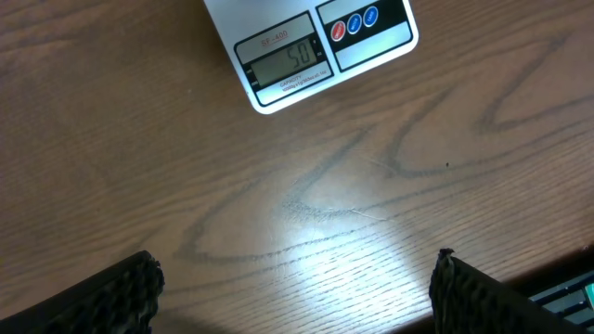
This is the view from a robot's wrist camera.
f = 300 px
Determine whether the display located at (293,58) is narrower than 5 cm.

yes

